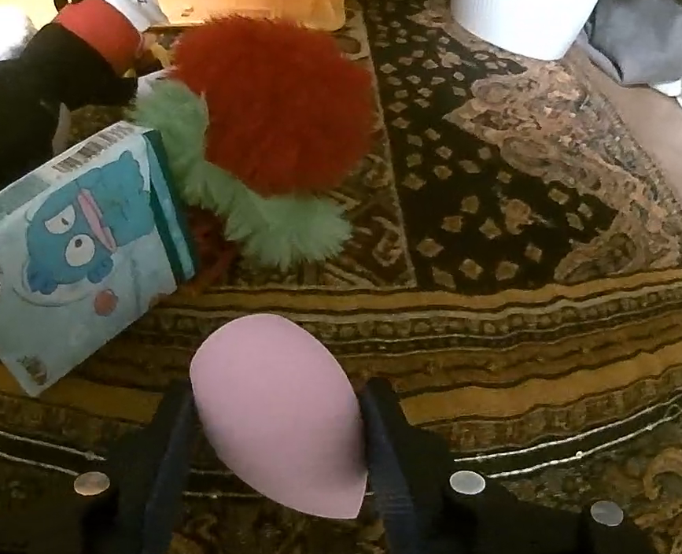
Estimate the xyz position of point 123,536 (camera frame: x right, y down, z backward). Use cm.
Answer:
(-3.3, 4.2, -6.4)

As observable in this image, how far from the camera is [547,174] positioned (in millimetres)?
229

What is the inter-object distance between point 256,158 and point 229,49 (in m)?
0.04

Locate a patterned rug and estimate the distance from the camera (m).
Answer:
(547,195), 0.219 m

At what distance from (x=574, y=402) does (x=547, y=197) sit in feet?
0.34

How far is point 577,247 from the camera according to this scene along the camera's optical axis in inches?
7.83

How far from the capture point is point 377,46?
0.951ft

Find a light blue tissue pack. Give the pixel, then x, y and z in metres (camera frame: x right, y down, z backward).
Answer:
[71,258], at (-0.070, -0.005, -0.113)

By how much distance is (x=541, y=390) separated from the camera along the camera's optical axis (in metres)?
0.15

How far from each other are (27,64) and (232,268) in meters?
0.11

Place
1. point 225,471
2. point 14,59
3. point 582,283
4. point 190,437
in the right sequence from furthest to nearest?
point 582,283, point 14,59, point 225,471, point 190,437

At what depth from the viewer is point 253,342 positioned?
0.367ft

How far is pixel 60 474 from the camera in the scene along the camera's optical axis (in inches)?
4.38

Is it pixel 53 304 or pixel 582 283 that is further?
pixel 582 283

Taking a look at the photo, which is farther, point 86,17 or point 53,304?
point 86,17

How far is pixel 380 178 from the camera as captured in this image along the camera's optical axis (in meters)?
0.21

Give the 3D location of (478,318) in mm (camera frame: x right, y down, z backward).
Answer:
(49, 15, -168)

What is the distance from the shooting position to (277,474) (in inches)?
4.19

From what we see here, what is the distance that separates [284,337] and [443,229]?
0.10m

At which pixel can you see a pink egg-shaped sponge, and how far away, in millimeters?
[280,415], 106 millimeters
